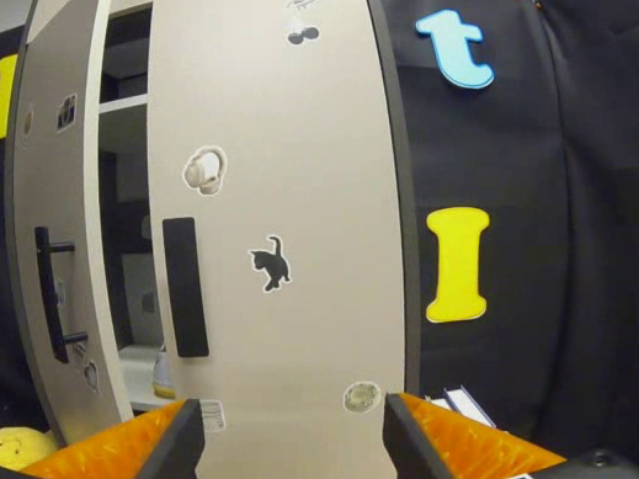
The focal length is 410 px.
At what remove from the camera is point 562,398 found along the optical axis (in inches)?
37.74

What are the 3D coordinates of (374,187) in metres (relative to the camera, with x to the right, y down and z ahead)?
(0.060, -0.062, 0.415)

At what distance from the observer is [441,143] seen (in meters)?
0.957

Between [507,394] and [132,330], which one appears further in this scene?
[507,394]

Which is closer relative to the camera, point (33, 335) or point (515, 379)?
point (33, 335)

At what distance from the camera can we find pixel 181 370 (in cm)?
39.9

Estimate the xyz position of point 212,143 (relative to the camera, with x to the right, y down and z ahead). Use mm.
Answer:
(-113, -116, 395)

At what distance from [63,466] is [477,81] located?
3.811 ft

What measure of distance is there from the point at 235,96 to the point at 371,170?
17.4 centimetres

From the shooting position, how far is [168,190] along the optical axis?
39.1 cm

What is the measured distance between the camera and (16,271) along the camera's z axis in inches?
16.14

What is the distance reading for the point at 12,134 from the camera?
1.321 feet

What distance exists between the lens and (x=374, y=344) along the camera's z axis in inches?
16.57

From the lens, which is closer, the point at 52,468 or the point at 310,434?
the point at 52,468

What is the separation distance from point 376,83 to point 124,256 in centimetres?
61.2

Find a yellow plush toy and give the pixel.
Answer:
(21, 447)

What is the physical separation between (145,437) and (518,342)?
112.1 cm

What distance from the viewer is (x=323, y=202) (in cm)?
41.2
